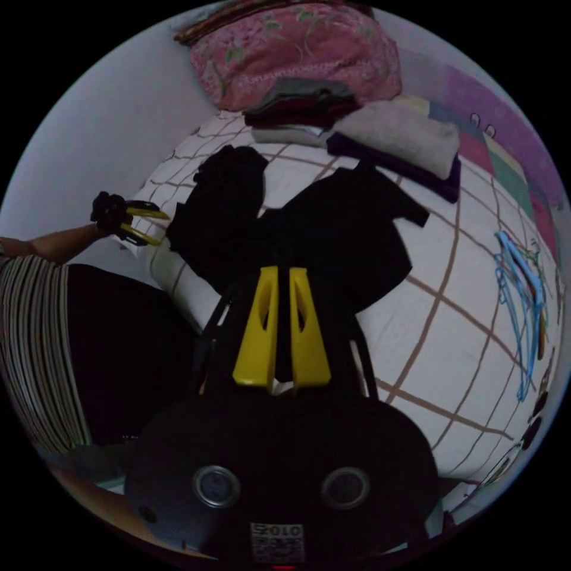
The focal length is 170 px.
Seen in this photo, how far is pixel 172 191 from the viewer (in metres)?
0.540

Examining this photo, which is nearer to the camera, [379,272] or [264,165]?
[379,272]

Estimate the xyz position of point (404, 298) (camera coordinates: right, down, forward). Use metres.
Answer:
(0.211, 0.012, 0.257)

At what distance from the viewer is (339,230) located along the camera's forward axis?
307 millimetres

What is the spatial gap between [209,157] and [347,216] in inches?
21.84

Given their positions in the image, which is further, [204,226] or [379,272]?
[204,226]

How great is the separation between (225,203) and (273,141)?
32.1 centimetres

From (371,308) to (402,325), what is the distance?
64 mm

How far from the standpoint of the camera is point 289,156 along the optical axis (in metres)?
0.408

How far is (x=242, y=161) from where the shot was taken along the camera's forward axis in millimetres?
415

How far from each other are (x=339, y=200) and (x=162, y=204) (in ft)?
2.279

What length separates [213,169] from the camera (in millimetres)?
436

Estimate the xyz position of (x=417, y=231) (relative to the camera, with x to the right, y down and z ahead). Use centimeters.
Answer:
(27.4, -12.6, 27.3)

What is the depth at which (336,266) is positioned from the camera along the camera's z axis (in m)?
0.296

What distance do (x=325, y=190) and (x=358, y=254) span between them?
170 mm

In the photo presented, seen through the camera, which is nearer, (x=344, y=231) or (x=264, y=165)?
(x=344, y=231)

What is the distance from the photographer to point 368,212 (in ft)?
0.978

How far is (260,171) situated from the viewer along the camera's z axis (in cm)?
40.5

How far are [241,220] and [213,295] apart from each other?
18.7 centimetres

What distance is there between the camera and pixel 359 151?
320 millimetres

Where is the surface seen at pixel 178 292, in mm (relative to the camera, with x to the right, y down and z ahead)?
(-295, 2, 403)
